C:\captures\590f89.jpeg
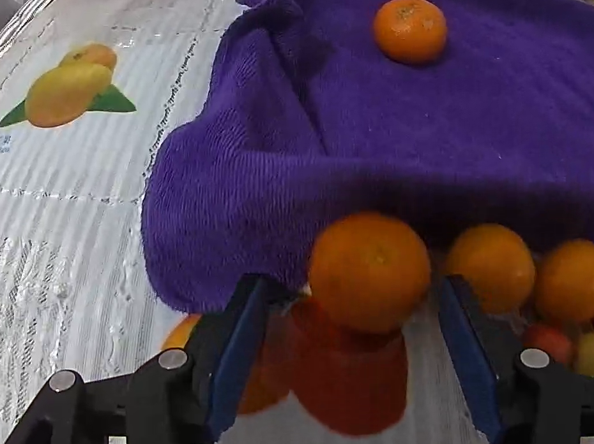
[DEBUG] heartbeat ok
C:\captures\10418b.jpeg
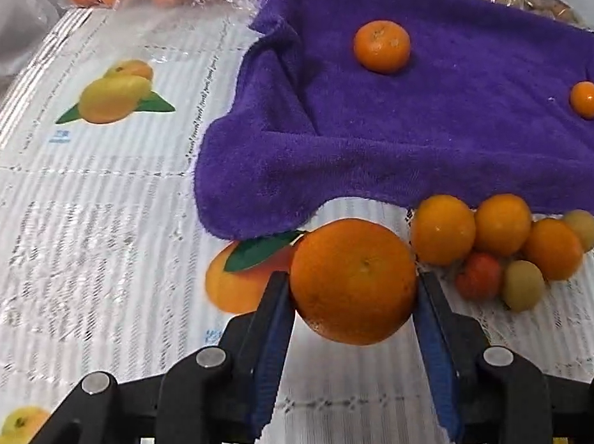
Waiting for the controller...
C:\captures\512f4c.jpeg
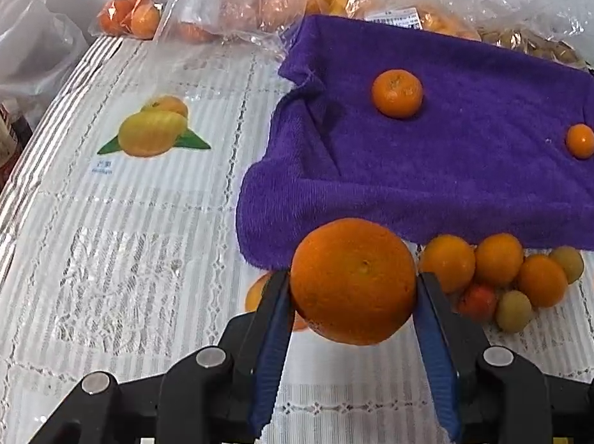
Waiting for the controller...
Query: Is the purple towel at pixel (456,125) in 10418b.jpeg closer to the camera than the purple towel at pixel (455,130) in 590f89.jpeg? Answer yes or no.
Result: no
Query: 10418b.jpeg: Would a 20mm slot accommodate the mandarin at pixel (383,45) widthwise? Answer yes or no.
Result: no
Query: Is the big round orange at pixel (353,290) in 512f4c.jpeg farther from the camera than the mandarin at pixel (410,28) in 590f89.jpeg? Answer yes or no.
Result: no
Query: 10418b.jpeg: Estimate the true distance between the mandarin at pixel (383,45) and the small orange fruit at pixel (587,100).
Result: about 179mm
